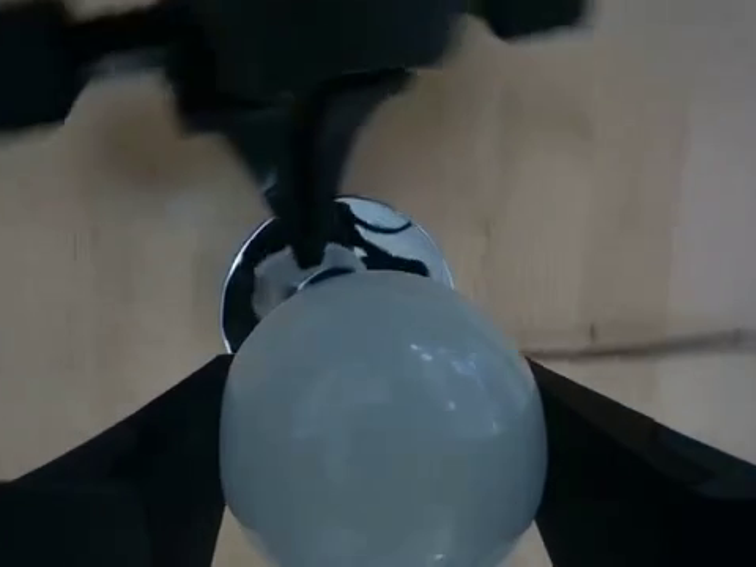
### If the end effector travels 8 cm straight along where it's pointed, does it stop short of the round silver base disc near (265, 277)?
yep

